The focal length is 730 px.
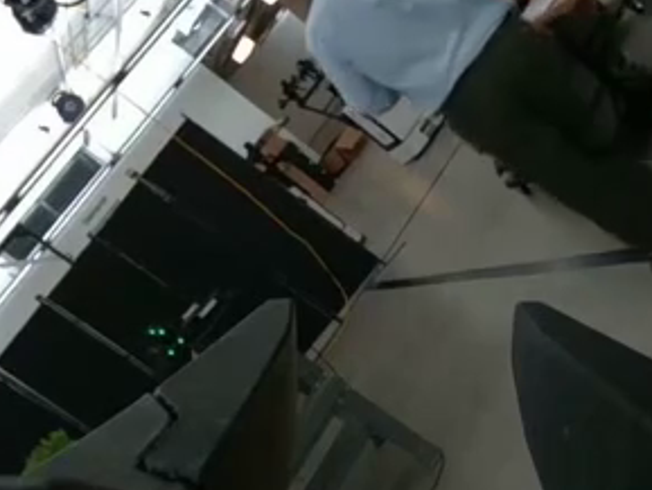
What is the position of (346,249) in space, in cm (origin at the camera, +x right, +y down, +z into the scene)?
(13.6, 2.5, 474.4)

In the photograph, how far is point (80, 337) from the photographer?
394.5 centimetres

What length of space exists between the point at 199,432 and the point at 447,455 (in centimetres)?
278.0

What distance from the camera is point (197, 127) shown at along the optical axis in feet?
15.29

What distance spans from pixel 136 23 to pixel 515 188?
2.57 m

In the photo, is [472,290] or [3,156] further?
[3,156]

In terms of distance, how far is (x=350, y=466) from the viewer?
117.04 inches

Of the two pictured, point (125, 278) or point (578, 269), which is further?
point (125, 278)

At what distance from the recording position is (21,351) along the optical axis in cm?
384.4

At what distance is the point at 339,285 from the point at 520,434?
239.3 centimetres

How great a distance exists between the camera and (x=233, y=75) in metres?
4.86

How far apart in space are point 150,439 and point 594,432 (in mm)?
48

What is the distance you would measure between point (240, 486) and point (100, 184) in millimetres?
4616

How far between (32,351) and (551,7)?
9.931 feet

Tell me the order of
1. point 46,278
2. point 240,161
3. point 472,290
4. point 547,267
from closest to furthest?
point 547,267
point 472,290
point 46,278
point 240,161

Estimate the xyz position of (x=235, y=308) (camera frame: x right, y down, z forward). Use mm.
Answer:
(-369, 258, 3039)

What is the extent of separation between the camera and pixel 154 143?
4575 millimetres

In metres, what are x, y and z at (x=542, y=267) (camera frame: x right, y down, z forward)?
(0.895, 0.091, 2.992)

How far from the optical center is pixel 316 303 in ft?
15.27

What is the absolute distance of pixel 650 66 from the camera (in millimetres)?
2818

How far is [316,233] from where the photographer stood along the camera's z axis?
4.71 metres

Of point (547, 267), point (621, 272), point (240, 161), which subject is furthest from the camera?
point (240, 161)

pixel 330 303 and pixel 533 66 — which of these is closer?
pixel 533 66
